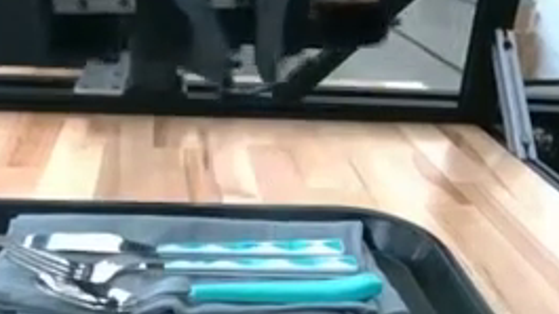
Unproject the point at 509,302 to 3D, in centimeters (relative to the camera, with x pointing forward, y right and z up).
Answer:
(43.6, 14.9, -9.5)

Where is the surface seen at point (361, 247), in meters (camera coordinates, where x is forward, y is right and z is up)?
(0.447, 0.054, -0.060)

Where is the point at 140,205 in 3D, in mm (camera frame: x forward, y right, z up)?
(473, -97, -34)

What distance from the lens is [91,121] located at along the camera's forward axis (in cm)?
69.7

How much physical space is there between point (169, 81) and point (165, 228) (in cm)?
32.2

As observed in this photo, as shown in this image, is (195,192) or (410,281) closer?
(410,281)

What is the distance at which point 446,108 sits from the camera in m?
0.80

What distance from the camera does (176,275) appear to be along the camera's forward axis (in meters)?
0.40

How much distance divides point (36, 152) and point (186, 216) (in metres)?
0.21

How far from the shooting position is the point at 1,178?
553 mm

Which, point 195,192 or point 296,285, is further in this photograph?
point 195,192

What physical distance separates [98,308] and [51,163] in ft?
0.84

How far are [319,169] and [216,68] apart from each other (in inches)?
13.21

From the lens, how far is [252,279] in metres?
0.39

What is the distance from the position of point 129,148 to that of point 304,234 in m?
0.25

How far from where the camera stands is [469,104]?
0.80 metres

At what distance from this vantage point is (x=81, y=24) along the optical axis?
13.90 inches

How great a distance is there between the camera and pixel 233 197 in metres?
0.56

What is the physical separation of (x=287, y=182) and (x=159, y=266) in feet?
0.68

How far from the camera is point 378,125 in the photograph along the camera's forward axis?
0.76 m

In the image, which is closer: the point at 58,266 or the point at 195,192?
the point at 58,266
